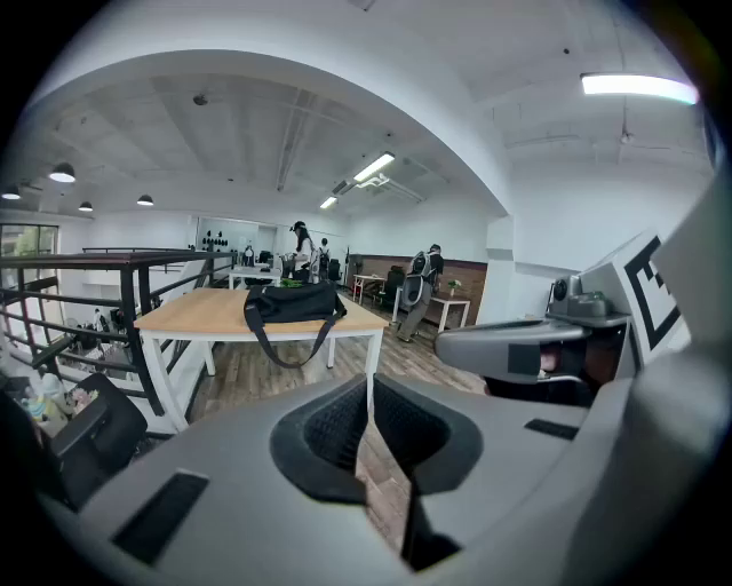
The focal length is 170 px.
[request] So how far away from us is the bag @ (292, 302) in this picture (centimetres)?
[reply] The bag @ (292, 302) sits about 76.7 cm away.
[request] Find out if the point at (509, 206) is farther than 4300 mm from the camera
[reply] Nope.
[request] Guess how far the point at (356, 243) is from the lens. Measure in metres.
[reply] 5.973 m, roughly.
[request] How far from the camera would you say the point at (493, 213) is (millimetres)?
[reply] Looks like 2100 mm.
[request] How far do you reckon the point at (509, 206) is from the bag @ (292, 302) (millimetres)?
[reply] Around 2922 mm, point to point.
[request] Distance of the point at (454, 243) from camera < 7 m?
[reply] Yep.
